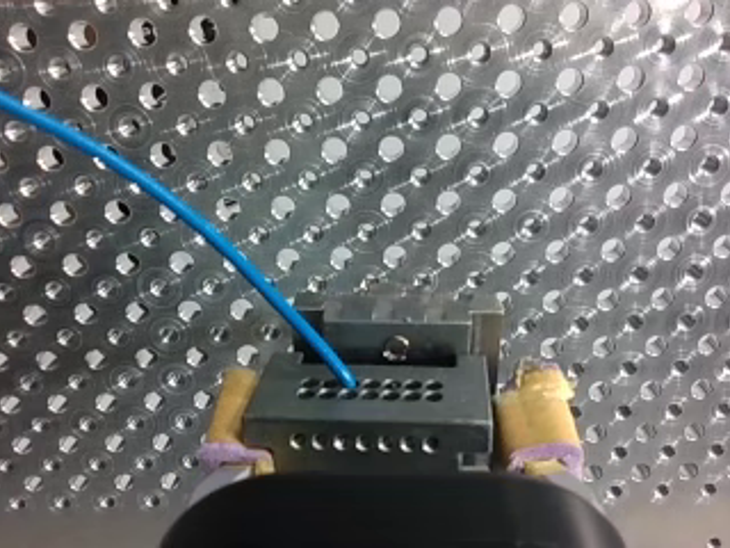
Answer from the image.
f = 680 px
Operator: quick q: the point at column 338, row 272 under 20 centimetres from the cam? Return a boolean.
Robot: false
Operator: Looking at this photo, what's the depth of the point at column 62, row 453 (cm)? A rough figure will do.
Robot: approx. 30 centimetres
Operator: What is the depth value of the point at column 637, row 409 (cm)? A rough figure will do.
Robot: approx. 29 centimetres
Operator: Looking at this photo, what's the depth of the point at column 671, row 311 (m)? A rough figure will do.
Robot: approx. 0.27 metres
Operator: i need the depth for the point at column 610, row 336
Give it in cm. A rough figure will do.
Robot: approx. 28 centimetres
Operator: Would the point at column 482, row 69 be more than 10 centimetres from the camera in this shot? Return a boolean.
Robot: true
